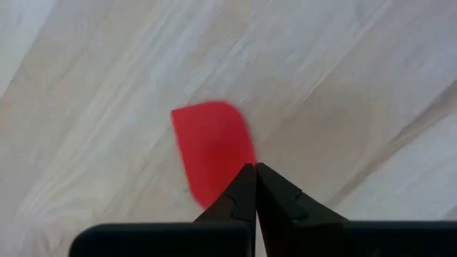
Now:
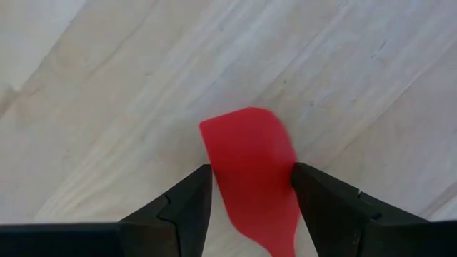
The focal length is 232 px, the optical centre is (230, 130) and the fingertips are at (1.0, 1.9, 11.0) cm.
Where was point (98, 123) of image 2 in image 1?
[62, 127]
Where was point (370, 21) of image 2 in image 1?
[279, 31]
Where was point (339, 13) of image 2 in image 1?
[254, 22]
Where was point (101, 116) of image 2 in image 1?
[64, 120]
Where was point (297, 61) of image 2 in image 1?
[218, 69]
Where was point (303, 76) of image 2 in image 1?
[224, 82]
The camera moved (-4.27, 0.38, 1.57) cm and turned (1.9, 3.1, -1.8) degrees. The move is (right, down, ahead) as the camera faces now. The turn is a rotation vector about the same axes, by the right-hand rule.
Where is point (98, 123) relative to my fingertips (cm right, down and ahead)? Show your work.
Same point in image 1: (62, 127)
Lens distortion: small
With the camera's turn undone = (62, 127) rotated by (-1.9, -3.1, 1.8) degrees = (42, 129)
Shift in x = 42 - 98 = -56 px
Pixels from centre = 42 - 230 = -188 px
Depth = (focal length · move right - pixels from centre · move ahead) / shift = (232 · (-4.27) - (-188) · 1.57) / (-56) = (-990.64 - (-295.16)) / (-56) = -695.48 / (-56) = 12.4 cm
Right of the camera = (x - centre x) · depth / focal length = (98 - 230) · 12.4 / 232 = -7.1 cm
Down from the camera = (y - centre y) · depth / focal length = (123 - 130) · 12.4 / 232 = -0.4 cm
Offset = (right, down, depth) - fingertips = (-7.1, -0.4, 12.4) - (1.0, 1.9, 11.0) = (-8.1, -2.3, 1.4) cm
Between the fingers? no
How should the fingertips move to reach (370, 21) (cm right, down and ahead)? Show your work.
Same point in image 1: (279, 31)
Lens distortion: small
With the camera's turn undone = (279, 31) rotated by (-1.9, -3.1, 1.8) degrees = (268, 42)
Shift in x = 268 - 370 = -102 px
Pixels from centre = 268 - 230 = 38 px
Depth = (focal length · move right - pixels from centre · move ahead) / shift = (232 · (-4.27) - 38 · 1.57) / (-102) = (-990.64 - 59.66) / (-102) = -1050.3 / (-102) = 10.3 cm
Right of the camera ≈ 6.3 cm
Down from the camera ≈ -5.0 cm
Offset = (right, down, depth) - fingertips = (6.3, -5.0, 10.3) - (1.0, 1.9, 11.0) = (5.3, -6.9, -0.7) cm
Between the fingers? no
